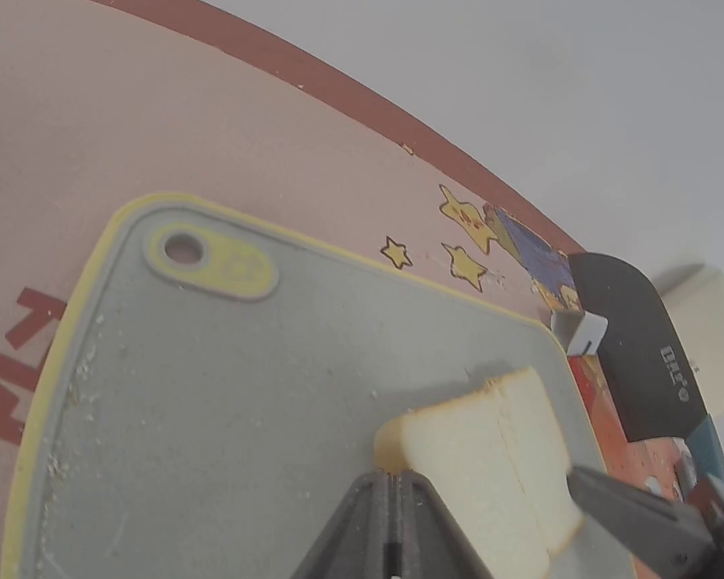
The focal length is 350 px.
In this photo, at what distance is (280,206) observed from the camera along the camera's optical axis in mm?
154

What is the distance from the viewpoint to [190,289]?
103mm

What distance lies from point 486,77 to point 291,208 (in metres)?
0.303

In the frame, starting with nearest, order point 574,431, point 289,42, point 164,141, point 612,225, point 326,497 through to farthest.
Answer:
point 326,497 → point 164,141 → point 574,431 → point 289,42 → point 612,225

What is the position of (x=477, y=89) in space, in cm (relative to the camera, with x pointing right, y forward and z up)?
(12.2, 33.6, 22.0)

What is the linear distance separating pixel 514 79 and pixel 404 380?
360mm

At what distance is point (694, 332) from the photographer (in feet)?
1.398

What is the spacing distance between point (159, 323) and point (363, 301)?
0.078 metres

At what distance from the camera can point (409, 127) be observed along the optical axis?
328 mm

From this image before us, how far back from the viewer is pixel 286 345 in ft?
0.364

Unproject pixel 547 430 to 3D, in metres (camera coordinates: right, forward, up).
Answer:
(0.065, 0.107, -0.050)

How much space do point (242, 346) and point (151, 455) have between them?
1.58 inches

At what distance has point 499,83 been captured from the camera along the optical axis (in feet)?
1.080

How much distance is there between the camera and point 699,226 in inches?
16.68

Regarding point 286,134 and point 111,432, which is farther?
point 286,134

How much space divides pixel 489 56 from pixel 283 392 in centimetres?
37.8

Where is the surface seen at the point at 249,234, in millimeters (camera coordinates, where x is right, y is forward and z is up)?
(-43, 130, 21)

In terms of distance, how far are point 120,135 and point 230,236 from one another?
0.072 meters

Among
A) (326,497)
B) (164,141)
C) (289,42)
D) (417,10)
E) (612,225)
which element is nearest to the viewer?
(326,497)

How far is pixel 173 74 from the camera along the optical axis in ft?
0.570

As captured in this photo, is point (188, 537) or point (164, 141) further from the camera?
point (164, 141)

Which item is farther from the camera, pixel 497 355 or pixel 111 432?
pixel 497 355

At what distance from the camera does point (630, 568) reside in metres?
0.124
